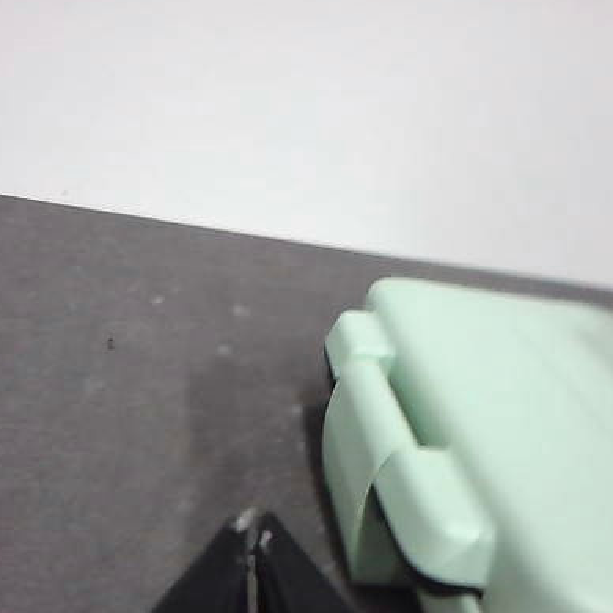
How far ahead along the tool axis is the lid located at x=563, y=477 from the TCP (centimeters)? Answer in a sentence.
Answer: Along the tool axis, the lid located at x=563, y=477 sits beyond the tool tip by 12 cm.
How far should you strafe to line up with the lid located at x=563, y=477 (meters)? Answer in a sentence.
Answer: Lining my fingers up with the lid located at x=563, y=477 takes a sideways move of 0.11 m to the right.
